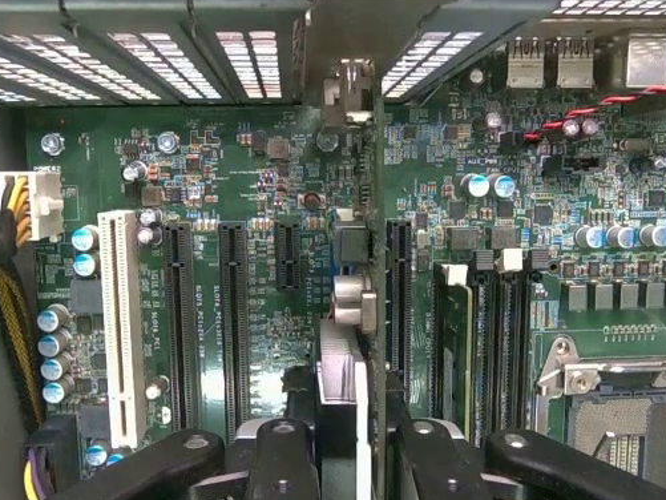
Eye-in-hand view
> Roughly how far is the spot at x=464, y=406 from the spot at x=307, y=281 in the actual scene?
Close to 0.072 m.
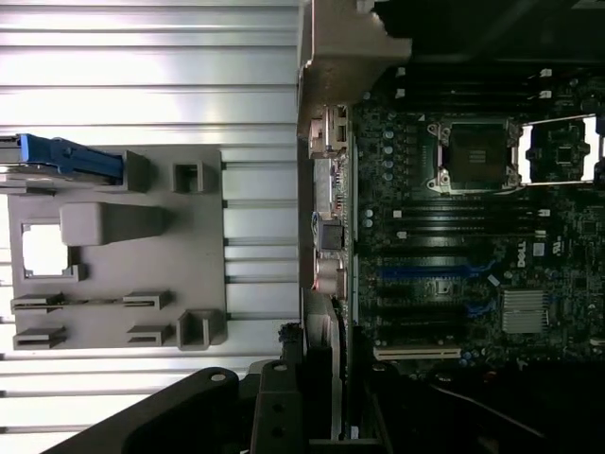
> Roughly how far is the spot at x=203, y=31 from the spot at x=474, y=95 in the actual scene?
Close to 0.282 m.
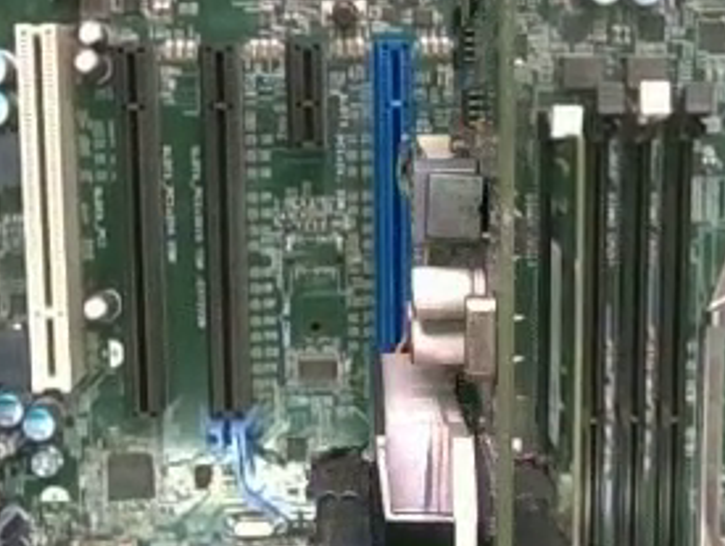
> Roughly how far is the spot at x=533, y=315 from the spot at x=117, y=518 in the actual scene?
Close to 0.117 m.
